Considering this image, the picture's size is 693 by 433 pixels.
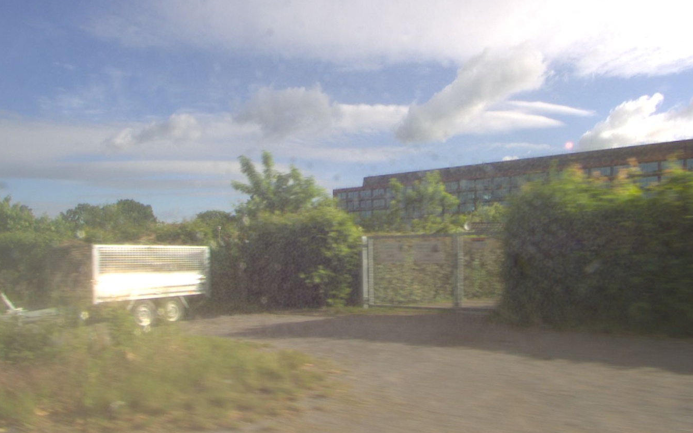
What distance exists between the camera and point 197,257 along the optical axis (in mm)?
10405

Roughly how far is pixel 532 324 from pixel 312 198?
7676 mm

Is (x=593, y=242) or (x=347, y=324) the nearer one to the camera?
(x=593, y=242)

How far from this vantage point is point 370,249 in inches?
443

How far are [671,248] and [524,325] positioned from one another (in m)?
2.17

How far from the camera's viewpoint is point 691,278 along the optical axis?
23.7 ft

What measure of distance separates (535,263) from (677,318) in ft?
6.47

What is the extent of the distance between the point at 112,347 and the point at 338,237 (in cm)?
548

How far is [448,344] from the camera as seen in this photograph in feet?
21.8

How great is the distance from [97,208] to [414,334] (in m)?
15.4

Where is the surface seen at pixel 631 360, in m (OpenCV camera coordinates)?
(3.23, 1.58, 5.89)

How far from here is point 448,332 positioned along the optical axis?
7720 mm

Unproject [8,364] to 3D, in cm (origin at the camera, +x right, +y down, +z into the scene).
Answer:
(-370, 155, 525)

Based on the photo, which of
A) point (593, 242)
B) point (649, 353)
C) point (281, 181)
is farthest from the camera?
point (281, 181)

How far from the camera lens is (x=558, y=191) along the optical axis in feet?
26.2

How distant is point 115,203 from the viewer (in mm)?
19450

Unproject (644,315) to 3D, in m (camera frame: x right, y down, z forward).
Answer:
(4.09, 1.33, 7.20)

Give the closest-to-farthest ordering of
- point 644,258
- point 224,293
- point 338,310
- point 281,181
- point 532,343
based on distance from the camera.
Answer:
point 532,343 < point 644,258 < point 338,310 < point 224,293 < point 281,181

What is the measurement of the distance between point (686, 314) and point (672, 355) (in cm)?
125

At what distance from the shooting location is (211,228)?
13076mm

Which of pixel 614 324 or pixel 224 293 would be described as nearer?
pixel 614 324

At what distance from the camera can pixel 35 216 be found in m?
21.7

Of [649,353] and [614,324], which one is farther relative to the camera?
[614,324]
